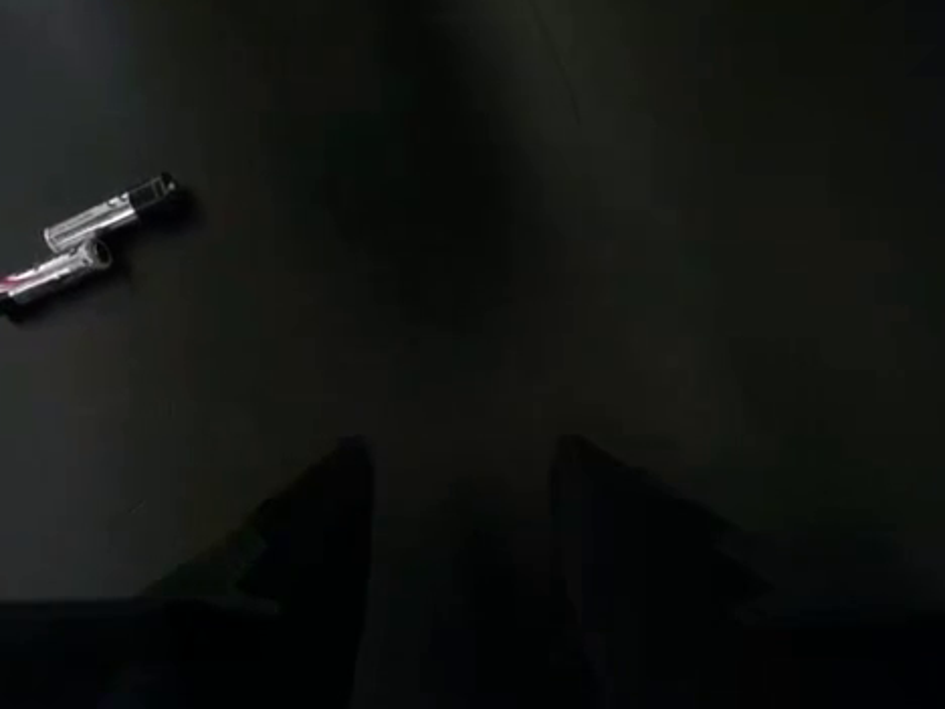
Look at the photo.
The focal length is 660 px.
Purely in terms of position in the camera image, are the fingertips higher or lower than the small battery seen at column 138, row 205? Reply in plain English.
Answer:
The fingertips are lower in the camera image.
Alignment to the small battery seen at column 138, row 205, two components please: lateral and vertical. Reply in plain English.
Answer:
Correction is 8.4 centimeters to the left and 3.1 centimeters up.
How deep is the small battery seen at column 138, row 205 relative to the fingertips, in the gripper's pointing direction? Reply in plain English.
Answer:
The small battery seen at column 138, row 205: 9.5 centimeters.
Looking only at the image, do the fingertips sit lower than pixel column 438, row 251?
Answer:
Yes.
